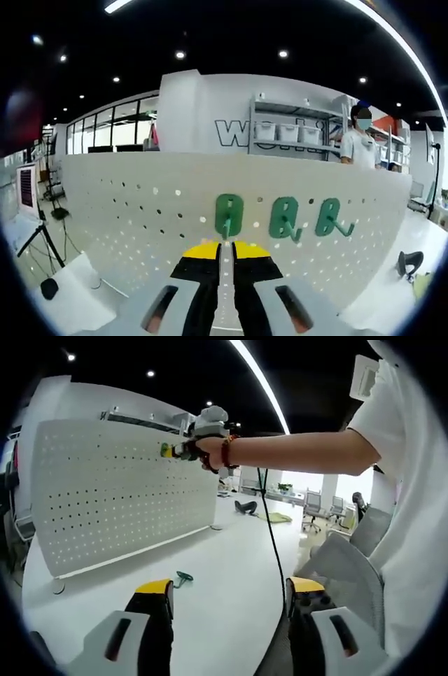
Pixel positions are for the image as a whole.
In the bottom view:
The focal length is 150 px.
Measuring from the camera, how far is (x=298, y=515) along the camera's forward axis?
4.208ft

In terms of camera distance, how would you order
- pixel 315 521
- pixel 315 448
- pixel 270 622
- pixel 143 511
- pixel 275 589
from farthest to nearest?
pixel 315 521 → pixel 143 511 → pixel 275 589 → pixel 270 622 → pixel 315 448

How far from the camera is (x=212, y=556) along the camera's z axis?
1.508ft

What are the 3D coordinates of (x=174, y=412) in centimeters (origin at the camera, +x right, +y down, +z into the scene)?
(-125.7, -235.2, 278.1)

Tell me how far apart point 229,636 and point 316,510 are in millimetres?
4047

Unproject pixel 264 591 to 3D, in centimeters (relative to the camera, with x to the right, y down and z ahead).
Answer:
(9.4, 19.9, 32.6)

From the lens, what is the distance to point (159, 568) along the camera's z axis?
0.35 metres

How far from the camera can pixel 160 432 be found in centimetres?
35.8

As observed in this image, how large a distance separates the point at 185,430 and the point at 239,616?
3.13 m

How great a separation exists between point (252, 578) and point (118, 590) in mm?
346

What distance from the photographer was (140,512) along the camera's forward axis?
1.234 feet

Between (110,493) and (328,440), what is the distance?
1.536ft

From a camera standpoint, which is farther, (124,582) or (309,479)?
(309,479)

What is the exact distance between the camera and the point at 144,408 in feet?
6.89

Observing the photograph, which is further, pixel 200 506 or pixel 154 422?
pixel 154 422

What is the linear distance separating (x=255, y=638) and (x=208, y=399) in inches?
162.52

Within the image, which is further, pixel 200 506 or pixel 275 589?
pixel 200 506

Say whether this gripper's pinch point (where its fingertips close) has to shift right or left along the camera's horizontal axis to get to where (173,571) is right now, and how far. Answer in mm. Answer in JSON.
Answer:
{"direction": "left", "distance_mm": 139}

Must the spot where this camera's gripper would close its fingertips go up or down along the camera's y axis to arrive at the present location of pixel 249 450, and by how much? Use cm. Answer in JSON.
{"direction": "up", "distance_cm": 15.6}

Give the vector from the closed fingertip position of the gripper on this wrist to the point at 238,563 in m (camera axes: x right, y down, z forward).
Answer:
(0.036, 0.110, 0.318)

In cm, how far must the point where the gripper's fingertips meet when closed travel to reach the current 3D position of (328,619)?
9.6

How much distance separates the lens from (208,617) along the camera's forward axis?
0.23 metres

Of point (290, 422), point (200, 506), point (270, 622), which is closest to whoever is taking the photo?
point (270, 622)

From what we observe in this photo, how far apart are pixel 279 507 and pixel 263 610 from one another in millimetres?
1408

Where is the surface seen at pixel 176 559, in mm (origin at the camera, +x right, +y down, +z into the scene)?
(-151, 145, 407)

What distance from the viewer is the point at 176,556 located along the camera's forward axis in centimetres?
42.4

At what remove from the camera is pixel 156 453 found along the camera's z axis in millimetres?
375
